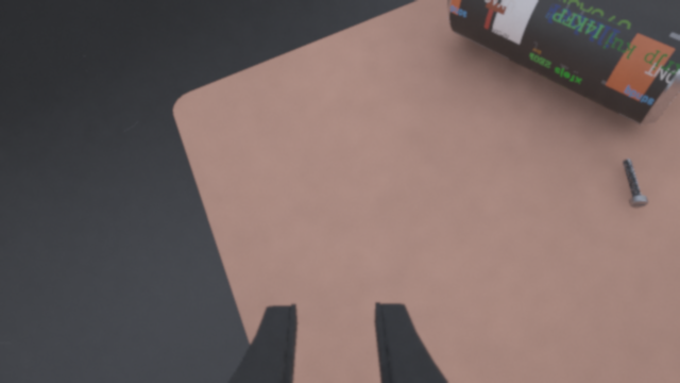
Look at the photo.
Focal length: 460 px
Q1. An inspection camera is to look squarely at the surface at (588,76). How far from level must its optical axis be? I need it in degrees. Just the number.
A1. 1

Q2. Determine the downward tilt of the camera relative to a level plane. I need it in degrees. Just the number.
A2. 59

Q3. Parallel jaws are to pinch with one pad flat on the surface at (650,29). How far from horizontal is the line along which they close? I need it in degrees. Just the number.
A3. 52

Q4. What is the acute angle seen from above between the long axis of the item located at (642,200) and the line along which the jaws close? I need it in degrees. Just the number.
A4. 85

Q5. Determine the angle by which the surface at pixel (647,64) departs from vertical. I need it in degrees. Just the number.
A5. 28

